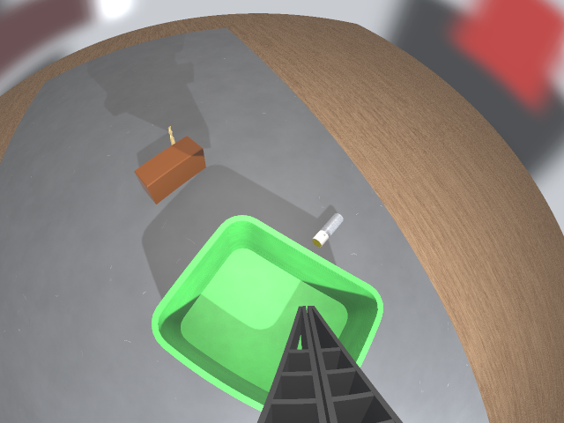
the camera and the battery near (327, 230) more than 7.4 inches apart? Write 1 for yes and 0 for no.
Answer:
1
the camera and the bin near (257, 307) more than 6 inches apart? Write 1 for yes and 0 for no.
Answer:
1
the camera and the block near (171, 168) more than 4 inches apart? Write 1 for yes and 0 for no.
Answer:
1
